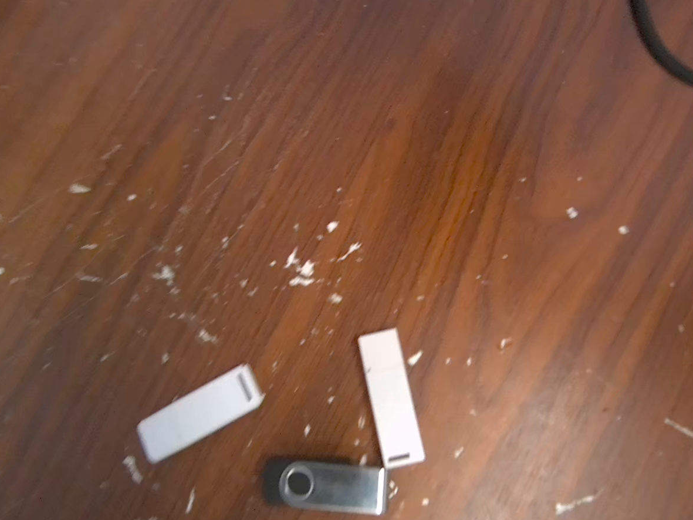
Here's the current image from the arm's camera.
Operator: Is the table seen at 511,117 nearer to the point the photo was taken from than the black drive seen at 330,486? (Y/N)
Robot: N
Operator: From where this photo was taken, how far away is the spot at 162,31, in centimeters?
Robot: about 23.8 centimeters
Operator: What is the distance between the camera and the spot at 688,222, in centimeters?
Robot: about 19.6 centimeters
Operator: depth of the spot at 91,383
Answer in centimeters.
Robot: about 18.9 centimeters
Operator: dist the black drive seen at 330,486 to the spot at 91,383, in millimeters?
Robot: about 127 millimeters
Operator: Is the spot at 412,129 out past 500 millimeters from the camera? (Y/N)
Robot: N
